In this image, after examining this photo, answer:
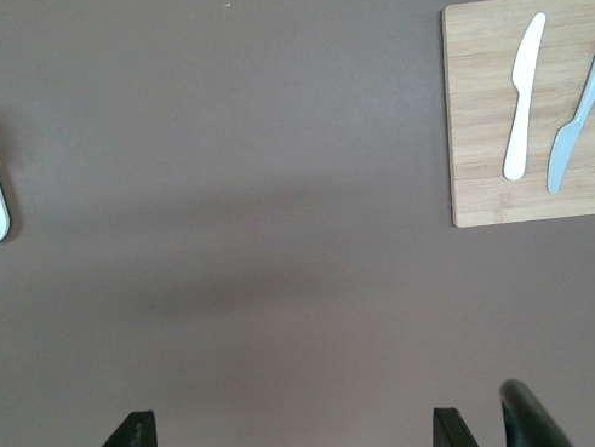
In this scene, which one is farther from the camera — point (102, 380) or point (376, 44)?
point (102, 380)

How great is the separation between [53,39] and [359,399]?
554mm

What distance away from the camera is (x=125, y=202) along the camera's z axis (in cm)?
56.8

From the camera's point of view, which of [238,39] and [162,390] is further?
[162,390]

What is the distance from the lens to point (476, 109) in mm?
503

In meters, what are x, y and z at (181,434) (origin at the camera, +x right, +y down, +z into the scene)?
(-0.154, 0.279, 0.614)

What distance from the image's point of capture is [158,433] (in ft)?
2.03

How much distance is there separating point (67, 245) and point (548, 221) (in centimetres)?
57.5

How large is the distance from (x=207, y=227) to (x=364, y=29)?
0.28 meters

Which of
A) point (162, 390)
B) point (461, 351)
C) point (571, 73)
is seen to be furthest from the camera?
point (162, 390)

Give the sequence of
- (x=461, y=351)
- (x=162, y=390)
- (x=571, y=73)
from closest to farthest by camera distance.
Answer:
1. (x=571, y=73)
2. (x=461, y=351)
3. (x=162, y=390)

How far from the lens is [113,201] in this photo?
1.865ft

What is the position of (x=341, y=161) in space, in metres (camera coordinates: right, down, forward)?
(0.050, -0.070, 0.539)

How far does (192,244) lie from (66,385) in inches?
10.24

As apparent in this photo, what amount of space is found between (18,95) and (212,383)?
410mm

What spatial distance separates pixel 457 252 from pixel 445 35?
0.24 m

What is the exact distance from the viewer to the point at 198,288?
0.58m

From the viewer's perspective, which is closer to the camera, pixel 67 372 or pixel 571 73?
pixel 571 73

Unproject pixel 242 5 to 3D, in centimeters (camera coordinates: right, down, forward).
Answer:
(-5.8, -23.5, 51.9)

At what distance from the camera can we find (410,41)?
511 mm

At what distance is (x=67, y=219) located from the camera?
22.72 inches

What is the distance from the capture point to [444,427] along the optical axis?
0.13m

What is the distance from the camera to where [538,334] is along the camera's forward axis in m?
0.55
